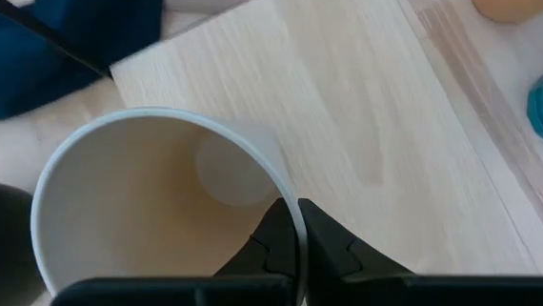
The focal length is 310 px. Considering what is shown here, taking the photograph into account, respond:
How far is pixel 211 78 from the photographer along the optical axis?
214 millimetres

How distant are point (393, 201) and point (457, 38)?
0.495 ft

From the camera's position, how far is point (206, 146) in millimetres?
159

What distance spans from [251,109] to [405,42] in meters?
0.11

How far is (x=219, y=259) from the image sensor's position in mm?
133

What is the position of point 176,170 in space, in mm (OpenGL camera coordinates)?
(-45, -8, -146)

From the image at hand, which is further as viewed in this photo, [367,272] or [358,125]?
[358,125]

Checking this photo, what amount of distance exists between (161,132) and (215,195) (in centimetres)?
6.2

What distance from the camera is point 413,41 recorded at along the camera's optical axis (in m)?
0.20

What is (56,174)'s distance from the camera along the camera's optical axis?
8.8 centimetres

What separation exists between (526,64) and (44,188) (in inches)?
12.47

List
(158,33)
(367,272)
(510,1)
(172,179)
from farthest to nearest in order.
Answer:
(158,33), (510,1), (172,179), (367,272)

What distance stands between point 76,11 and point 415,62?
0.784 ft

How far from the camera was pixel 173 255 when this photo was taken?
126 millimetres

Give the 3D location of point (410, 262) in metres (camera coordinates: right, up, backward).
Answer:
(0.087, -0.069, -0.192)

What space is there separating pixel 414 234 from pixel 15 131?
0.34 m

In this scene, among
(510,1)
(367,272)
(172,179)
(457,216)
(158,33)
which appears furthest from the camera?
(158,33)

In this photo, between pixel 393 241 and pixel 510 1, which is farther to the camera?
pixel 510 1

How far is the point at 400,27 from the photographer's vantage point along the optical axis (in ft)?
0.68

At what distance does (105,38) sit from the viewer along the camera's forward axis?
24.3 centimetres

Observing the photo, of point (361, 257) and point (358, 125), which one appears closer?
point (361, 257)

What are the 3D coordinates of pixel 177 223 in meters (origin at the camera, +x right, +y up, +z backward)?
(-0.043, -0.032, -0.140)

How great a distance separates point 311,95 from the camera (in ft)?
0.68
